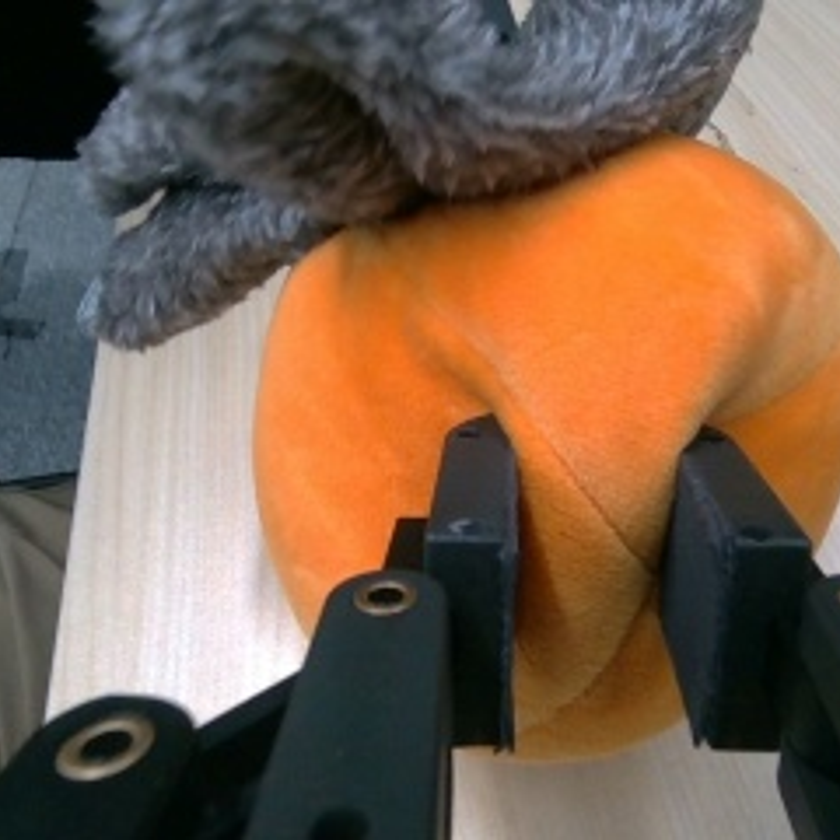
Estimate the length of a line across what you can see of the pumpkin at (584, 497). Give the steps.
Physical size ≈ 7.9 cm
Edges: (498, 200), (653, 734)
Size in the image = √((653 − 498)² + (734 − 200)²) = 556 px
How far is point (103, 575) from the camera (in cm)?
21.0
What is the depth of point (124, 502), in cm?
22.5
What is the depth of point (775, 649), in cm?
7.5
